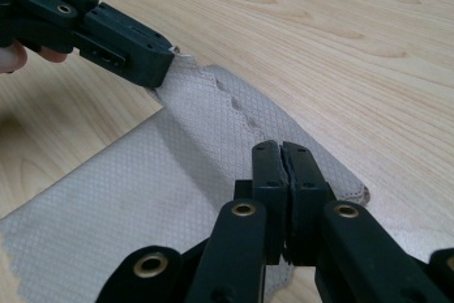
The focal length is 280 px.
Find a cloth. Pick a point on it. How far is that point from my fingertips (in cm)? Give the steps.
Where the fingertips would meet: at (277, 173), depth: about 11.2 cm
Cloth: at (142, 197), depth: about 15.2 cm
Forward = object depth - fingertip depth = 15.2 - 11.2 = 4.0 cm
Right of the fingertips: about -6.9 cm
Down from the fingertips: about 1.6 cm
Total distance = sqrt(forward^2 + right^2 + down^2) = sqrt(4.0^2 + (-6.9)^2 + 1.6^2) = 8.1 cm
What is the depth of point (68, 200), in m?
0.161
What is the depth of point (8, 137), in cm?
19.8
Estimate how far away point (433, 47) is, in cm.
18.8
